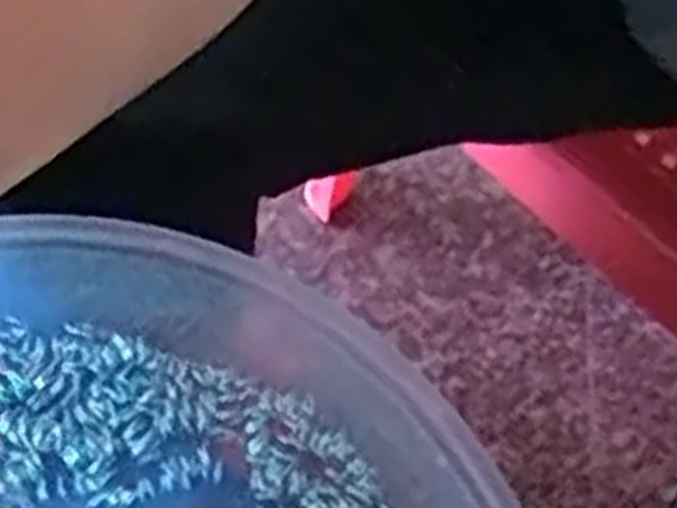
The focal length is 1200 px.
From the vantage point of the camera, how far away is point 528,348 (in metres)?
0.84

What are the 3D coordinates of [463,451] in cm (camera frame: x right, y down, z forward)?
(2.6, 4.1, 25.6)

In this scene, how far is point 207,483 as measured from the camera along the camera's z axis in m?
0.29

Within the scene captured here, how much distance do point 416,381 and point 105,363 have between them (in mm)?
82

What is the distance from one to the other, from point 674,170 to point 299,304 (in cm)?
35.2

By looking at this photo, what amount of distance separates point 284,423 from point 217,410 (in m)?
0.02

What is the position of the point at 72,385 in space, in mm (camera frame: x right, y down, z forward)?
(-66, 32, 294)

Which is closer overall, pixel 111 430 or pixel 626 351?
pixel 111 430

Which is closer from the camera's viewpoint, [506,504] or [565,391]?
[506,504]

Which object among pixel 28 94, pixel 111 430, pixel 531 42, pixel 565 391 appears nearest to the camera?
pixel 28 94

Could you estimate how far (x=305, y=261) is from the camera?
0.86 meters

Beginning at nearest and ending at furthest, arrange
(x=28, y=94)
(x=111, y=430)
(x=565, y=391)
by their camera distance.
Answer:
(x=28, y=94) < (x=111, y=430) < (x=565, y=391)

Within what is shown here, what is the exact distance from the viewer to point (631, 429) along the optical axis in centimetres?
81.3

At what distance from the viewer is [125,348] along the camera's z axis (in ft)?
0.97

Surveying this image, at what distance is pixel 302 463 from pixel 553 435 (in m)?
0.54

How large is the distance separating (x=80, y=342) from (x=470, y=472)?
0.339ft

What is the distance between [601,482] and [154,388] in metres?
0.56

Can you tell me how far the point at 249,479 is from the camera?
0.29m

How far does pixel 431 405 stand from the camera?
0.853ft

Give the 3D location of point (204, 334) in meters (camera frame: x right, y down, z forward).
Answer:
(-0.033, 0.020, 0.295)

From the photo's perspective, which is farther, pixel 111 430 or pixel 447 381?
pixel 447 381

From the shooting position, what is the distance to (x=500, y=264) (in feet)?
2.85

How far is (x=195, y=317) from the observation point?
0.956ft
